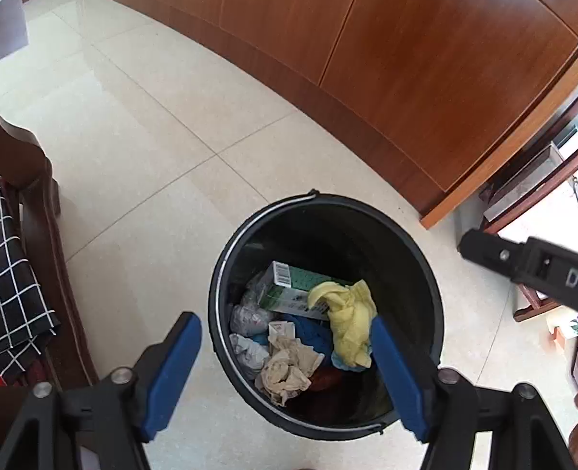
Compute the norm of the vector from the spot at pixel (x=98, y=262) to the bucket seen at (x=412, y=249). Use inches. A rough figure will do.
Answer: 20 in
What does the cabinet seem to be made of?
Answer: Reddish-brown wood
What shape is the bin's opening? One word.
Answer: Round
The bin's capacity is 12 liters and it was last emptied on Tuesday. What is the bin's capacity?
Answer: 12 liters
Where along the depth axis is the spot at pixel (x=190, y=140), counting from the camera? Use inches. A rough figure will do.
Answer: 24 in
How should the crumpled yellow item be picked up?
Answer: Pinch a raised fold from above and lift it straight up.
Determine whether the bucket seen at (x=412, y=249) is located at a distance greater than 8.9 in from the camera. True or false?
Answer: True
